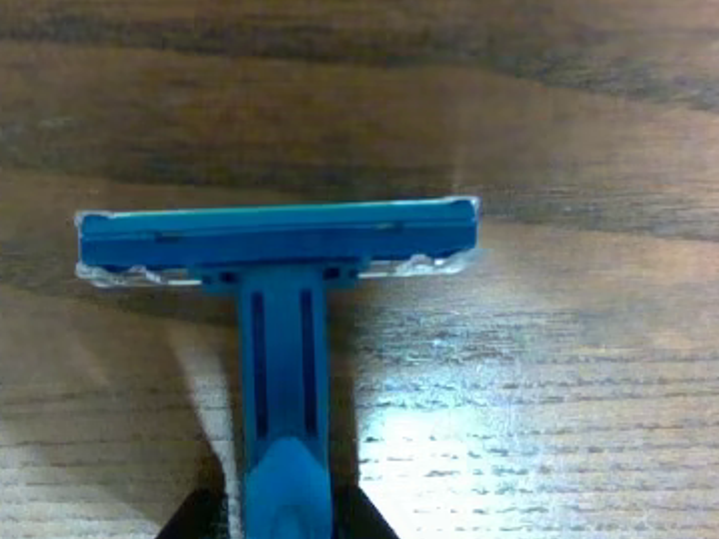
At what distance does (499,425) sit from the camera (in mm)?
93

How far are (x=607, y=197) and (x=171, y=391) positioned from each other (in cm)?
5.9

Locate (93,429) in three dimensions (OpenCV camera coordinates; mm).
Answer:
(-36, 22, 84)

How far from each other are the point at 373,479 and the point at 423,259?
0.121 feet

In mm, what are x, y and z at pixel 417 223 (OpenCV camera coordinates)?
(6, -5, 73)

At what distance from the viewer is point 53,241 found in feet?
0.240

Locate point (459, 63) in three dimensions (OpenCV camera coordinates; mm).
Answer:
(10, -22, 73)

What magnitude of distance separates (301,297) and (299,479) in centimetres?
2.2

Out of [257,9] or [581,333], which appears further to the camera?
[581,333]

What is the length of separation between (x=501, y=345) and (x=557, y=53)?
36 mm

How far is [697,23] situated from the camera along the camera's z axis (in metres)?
0.076

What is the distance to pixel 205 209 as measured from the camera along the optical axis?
71 mm

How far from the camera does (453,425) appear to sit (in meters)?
0.092

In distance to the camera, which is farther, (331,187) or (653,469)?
(653,469)

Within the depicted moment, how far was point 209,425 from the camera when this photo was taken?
0.087m

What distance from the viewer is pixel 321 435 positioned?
0.261 feet

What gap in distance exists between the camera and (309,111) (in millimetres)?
72

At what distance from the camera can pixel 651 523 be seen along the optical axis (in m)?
0.105

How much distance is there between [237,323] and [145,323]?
0.038 ft

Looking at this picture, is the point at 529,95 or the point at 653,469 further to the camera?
the point at 653,469

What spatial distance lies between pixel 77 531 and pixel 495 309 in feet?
0.223
